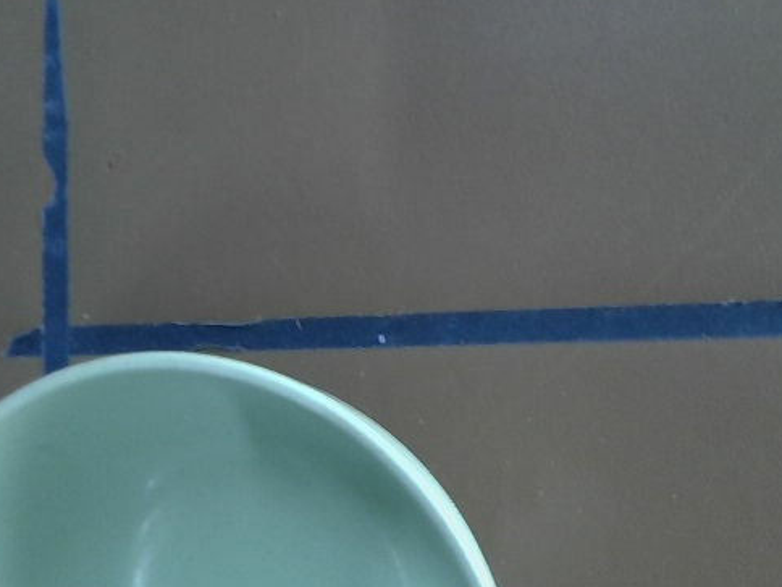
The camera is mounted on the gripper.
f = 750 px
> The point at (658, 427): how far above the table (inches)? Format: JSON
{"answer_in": 0.0}
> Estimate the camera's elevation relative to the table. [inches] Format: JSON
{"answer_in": 8.7}
